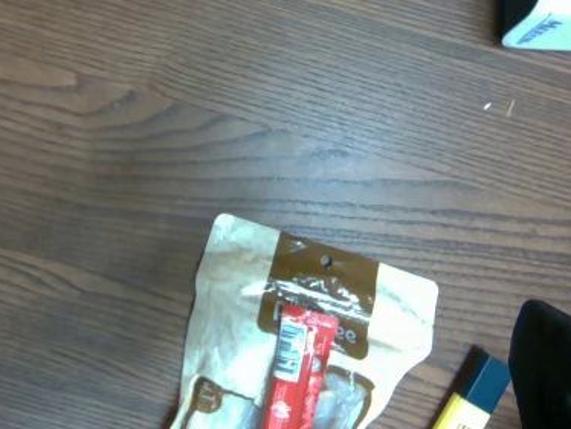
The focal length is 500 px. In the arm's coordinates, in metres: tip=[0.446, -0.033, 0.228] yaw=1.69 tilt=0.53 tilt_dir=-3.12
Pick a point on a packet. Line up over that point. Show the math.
Packet: pixel (269, 269)
Where the gripper would land: (217, 232)
Offset right in the image ≈ 0.034 m
Offset up in the image ≈ -0.022 m
Image right, in the arm's axes = (cos(yaw), sin(yaw)) = (cos(1.69), sin(1.69)) = (-0.119, 0.993)
Image up, in the arm's axes = (-sin(yaw), cos(yaw)) = (-0.993, -0.119)
Move = offset right × image right + offset up × image up = 0.034 × (-0.119, 0.993) + (-0.022) × (-0.993, -0.119) = (0.018, 0.036) m
New position = tip + move = (0.446, -0.033) + (0.018, 0.036) = (0.464, 0.003) m
Length of the move = √(0.018² + 0.036²) = 0.040 m
Lined up to begin with (within 0.02 m)? 0.040 ≥ 0.02, so no
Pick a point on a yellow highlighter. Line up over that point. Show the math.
Yellow highlighter: pixel (475, 397)
Where the gripper would land: (217, 232)
Offset right in the image ≈ 0.166 m
Offset up in the image ≈ -0.103 m
Image right, in the arm's axes = (cos(yaw), sin(yaw)) = (cos(1.69), sin(1.69)) = (-0.119, 0.993)
Image up, in the arm's axes = (-sin(yaw), cos(yaw)) = (-0.993, -0.119)
Move = offset right × image right + offset up × image up = 0.166 × (-0.119, 0.993) + (-0.103) × (-0.993, -0.119) = (0.083, 0.177) m
New position = tip + move = (0.446, -0.033) + (0.083, 0.177) = (0.529, 0.144) m
Length of the move = √(0.083² + 0.177²) = 0.195 m
Lined up to begin with (within 0.02 m)? 0.195 ≥ 0.02, so no
